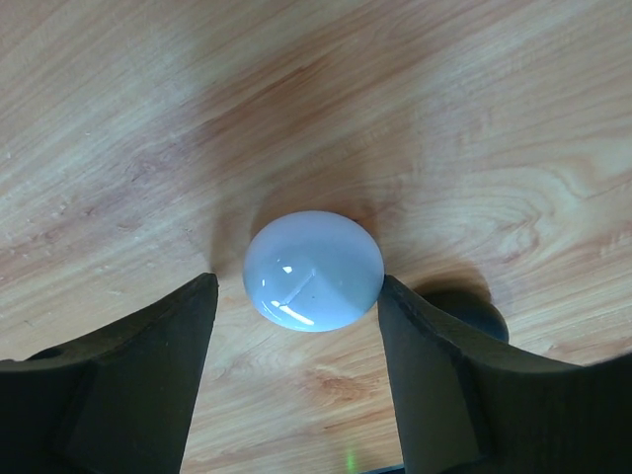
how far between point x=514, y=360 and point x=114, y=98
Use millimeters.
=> 121 mm.
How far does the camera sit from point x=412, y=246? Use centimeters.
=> 14.4 cm.
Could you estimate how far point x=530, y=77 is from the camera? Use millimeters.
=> 106 mm.
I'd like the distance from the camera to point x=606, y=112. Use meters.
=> 0.112 m.
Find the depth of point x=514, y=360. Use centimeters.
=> 7.1 cm.
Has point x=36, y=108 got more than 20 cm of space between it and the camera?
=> No.
